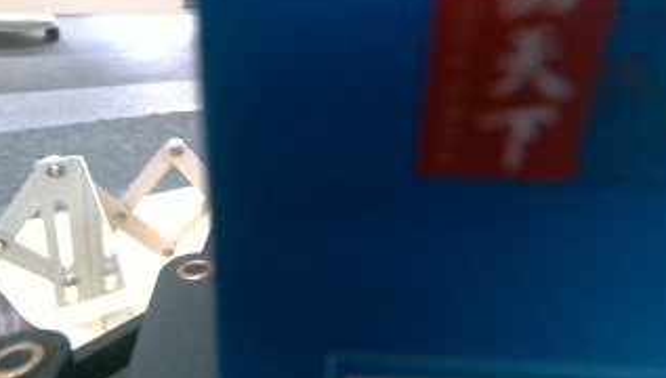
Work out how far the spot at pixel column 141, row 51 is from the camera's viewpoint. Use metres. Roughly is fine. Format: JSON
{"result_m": 1.80}
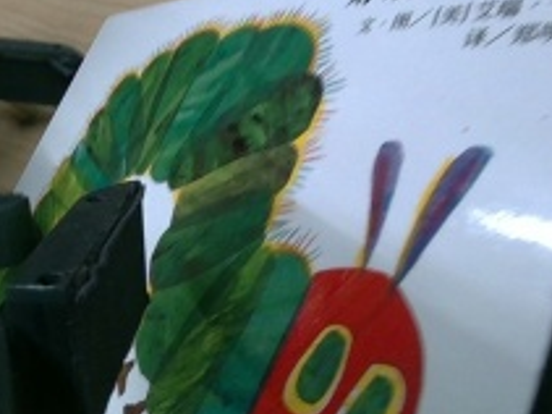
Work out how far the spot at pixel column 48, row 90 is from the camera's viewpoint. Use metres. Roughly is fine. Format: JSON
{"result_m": 0.21}
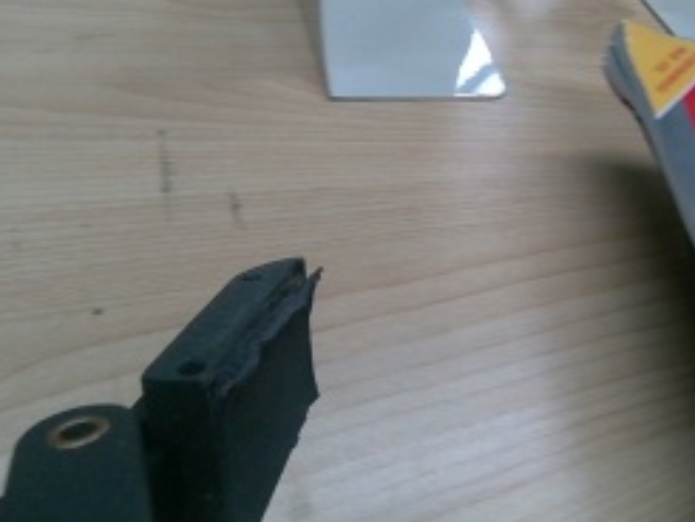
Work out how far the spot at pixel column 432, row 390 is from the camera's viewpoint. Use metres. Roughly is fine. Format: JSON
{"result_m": 0.19}
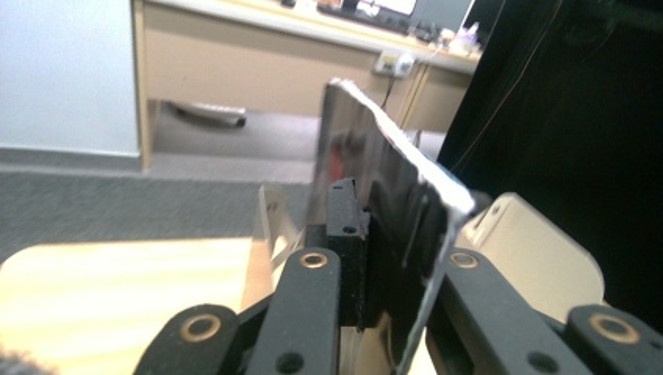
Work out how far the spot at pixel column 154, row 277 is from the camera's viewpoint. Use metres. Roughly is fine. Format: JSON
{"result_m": 0.38}
